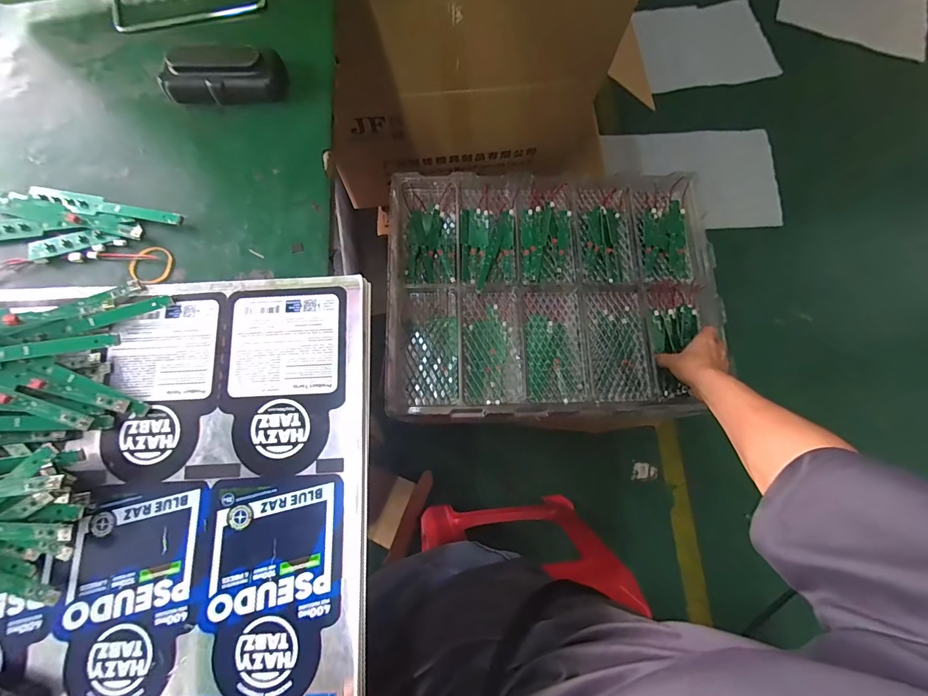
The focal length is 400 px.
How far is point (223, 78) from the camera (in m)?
0.361
